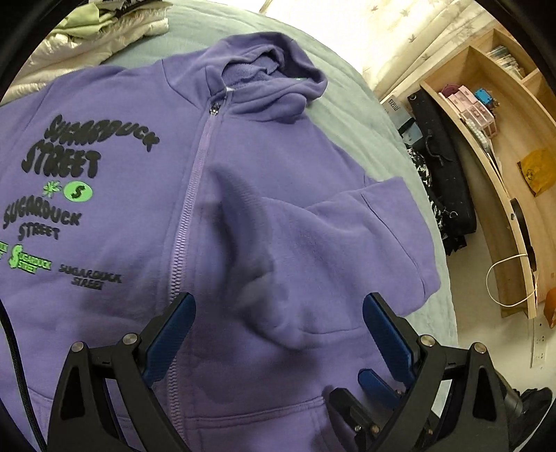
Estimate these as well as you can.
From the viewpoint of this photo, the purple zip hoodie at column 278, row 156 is 223 mm away.
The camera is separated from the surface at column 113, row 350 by 53 mm.
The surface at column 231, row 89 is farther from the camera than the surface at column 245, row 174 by 34 mm.
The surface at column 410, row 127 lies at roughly 845 mm from the camera.
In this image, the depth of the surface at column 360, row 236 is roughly 188 mm.
